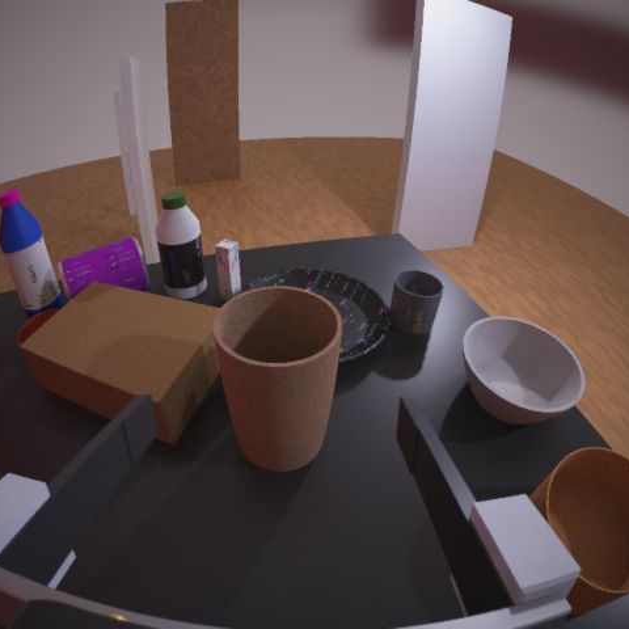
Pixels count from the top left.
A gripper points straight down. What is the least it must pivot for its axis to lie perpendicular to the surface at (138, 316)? 0°
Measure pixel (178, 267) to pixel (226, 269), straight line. 6.1 cm
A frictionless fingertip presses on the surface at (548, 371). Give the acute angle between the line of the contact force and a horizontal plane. 31°
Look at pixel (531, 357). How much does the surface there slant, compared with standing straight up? 31°
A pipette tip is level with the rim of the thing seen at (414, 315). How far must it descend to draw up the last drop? 5.1 cm
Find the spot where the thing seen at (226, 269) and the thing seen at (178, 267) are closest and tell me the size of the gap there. 3.0 cm
